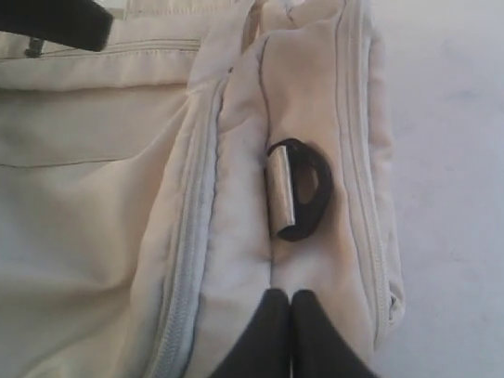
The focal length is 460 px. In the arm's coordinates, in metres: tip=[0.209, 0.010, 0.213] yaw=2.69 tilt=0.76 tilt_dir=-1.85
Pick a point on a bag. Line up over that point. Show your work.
Bag: pixel (162, 99)
Spot straight below the gripper: (328, 368)
Error right in the picture ≈ -0.115 m
Error up in the picture ≈ 0.185 m
Picture right, in the arm's axes = (cos(yaw), sin(yaw)) = (cos(2.69), sin(2.69)) = (-0.900, 0.436)
Picture up, in the arm's axes = (-sin(yaw), cos(yaw)) = (-0.436, -0.900)
Move = error right · picture right + error up · picture up = -0.115 · (-0.900, 0.436) + 0.185 · (-0.436, -0.900) = (0.023, -0.217) m
New position = tip + move = (0.209, 0.010) + (0.023, -0.217) = (0.232, -0.207) m
Length of the move = √(0.023² + (-0.217)²) = 0.218 m
Lined up before the move (within 0.02 m)? 0.218 ≥ 0.02, so no
